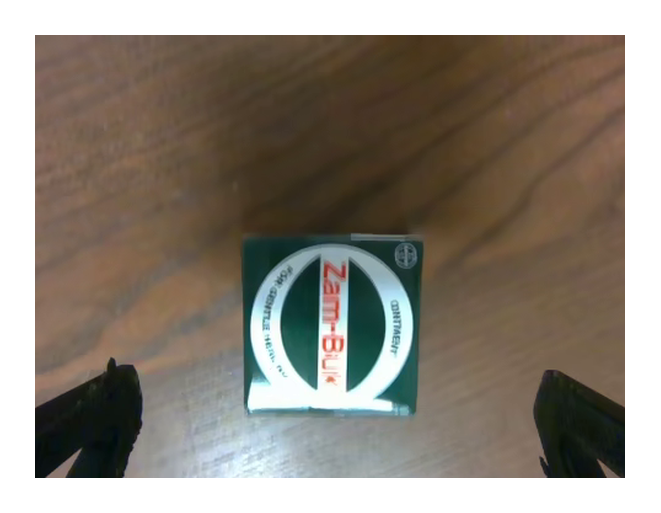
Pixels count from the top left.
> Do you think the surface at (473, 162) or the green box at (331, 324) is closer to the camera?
the green box at (331, 324)
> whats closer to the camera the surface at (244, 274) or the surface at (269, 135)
the surface at (244, 274)
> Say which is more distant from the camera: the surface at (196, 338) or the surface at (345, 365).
the surface at (196, 338)
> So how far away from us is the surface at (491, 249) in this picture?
16.4 centimetres
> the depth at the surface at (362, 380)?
13.7 centimetres
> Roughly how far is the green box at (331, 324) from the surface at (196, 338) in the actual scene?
6.3 centimetres
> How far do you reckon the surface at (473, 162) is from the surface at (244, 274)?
10.3 centimetres
